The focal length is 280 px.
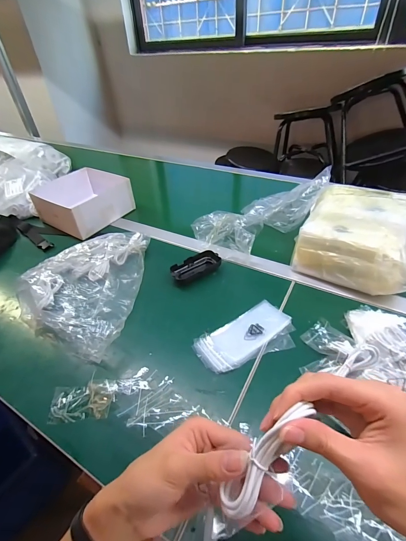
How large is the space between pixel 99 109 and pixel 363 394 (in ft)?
7.79

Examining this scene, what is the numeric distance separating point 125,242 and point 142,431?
0.41 meters

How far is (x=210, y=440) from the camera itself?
24.6 centimetres

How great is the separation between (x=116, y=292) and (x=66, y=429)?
0.844ft

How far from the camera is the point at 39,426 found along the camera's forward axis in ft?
1.31

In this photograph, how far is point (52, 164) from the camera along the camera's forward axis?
41.70 inches

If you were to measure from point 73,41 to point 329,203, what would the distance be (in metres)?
1.89

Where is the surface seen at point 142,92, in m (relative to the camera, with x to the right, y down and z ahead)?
(-0.441, -1.306, 2.033)

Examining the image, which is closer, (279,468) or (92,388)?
(279,468)

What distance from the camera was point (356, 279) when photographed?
20.62 inches

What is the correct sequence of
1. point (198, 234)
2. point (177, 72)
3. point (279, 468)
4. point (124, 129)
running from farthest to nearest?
1. point (124, 129)
2. point (177, 72)
3. point (198, 234)
4. point (279, 468)

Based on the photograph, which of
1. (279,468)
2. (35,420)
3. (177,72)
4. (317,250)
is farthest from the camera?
(177,72)

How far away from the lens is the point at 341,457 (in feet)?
0.60

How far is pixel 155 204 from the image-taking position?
2.63m

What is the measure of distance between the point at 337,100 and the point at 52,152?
1287 mm

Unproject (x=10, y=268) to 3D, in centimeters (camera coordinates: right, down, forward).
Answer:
(-46.6, -0.6, 67.3)

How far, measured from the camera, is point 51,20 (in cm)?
147.9

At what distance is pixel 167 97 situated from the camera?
207.4 centimetres

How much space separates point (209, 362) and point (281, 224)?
0.43m

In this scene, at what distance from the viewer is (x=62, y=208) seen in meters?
0.70

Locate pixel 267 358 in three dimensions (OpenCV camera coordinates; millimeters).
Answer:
(104, 141, 460)

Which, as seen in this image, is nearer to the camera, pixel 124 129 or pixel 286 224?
pixel 286 224
